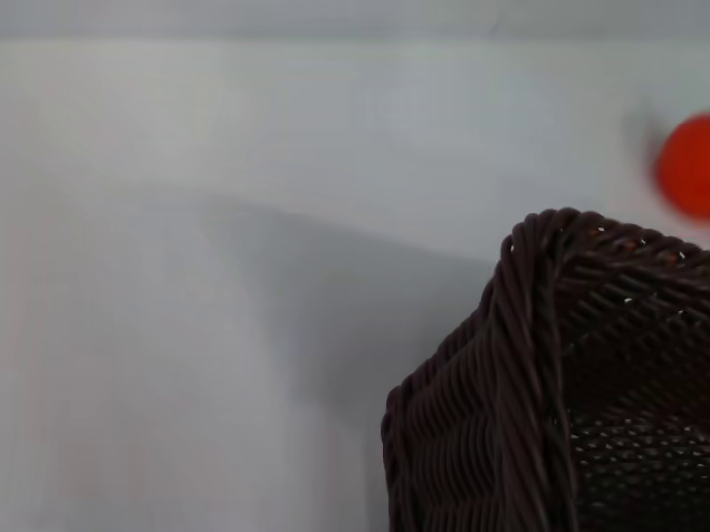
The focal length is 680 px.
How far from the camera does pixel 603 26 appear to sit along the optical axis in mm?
512

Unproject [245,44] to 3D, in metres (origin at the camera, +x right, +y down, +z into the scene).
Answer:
(-0.066, -0.134, 0.411)

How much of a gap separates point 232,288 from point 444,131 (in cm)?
17.7

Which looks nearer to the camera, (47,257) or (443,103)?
(47,257)

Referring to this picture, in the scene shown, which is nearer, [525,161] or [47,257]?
[47,257]

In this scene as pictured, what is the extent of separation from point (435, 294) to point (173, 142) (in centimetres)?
16.5

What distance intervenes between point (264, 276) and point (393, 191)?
9.7 cm

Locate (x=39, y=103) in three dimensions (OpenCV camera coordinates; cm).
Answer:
(-16.1, -8.3, 34.9)

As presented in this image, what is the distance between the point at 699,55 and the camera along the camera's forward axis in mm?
535

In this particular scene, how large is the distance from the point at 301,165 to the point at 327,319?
94mm

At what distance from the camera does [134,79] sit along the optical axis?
0.378 metres

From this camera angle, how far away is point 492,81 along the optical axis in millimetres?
463

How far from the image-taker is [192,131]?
37.7 centimetres

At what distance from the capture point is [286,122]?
39.4cm

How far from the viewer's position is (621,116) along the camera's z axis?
0.487m

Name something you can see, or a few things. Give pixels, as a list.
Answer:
- basket (536, 378)

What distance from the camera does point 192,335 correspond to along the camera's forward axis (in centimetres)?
32.0
